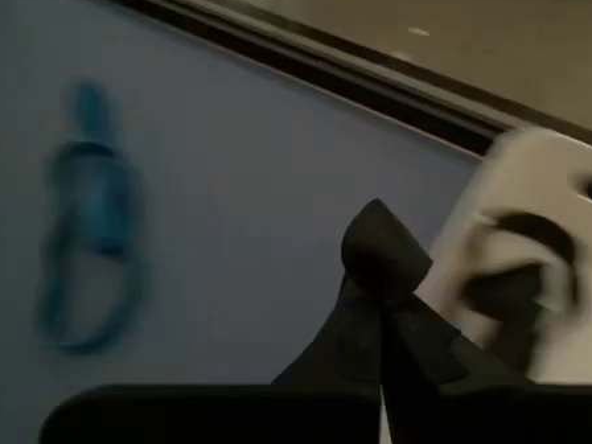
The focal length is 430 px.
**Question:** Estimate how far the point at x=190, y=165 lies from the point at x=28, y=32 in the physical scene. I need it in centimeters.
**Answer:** 25

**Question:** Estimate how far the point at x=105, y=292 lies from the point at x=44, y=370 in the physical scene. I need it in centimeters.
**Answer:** 5

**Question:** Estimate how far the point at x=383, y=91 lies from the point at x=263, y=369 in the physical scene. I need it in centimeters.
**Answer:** 21

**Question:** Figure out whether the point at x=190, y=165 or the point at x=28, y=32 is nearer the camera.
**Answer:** point at x=190, y=165

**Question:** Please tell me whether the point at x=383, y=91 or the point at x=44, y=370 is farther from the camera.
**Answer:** point at x=383, y=91

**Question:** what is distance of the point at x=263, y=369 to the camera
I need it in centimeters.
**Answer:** 24

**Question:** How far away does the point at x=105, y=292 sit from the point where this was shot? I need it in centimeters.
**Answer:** 27

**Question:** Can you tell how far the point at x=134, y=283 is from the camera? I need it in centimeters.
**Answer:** 27

